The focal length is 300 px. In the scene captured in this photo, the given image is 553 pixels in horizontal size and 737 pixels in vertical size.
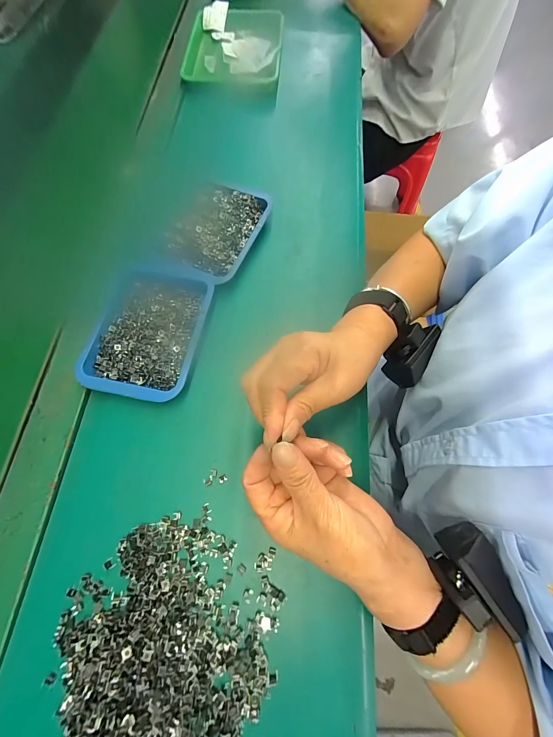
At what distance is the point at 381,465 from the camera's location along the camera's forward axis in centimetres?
37.8

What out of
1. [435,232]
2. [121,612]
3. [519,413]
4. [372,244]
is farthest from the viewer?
[372,244]

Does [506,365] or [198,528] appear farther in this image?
[198,528]

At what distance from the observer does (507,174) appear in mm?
234

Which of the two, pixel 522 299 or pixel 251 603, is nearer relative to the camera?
pixel 522 299

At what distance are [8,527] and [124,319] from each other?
0.225 m

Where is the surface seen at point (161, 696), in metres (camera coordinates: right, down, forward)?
(-0.088, 0.250, 0.236)

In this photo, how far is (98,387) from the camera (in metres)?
0.308

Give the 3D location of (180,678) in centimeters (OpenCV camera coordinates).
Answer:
(-7.5, 24.1, 24.0)

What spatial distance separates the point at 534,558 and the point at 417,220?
1.059m

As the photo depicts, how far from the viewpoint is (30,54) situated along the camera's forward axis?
0.579m

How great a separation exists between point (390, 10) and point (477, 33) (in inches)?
11.91

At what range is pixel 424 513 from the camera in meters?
0.284

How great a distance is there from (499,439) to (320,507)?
0.125 metres

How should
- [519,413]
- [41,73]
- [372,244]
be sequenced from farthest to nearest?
[372,244]
[41,73]
[519,413]

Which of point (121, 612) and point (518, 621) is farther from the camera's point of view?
point (121, 612)

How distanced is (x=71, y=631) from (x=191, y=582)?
0.102 meters

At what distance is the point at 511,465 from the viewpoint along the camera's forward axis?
0.622 ft

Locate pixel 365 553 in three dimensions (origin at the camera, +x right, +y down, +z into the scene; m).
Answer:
(0.056, 0.116, 0.193)

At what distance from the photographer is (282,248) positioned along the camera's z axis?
15.70 inches

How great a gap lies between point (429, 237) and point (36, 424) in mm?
454

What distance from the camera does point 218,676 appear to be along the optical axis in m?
0.245

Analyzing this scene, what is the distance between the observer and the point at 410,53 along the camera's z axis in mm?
717
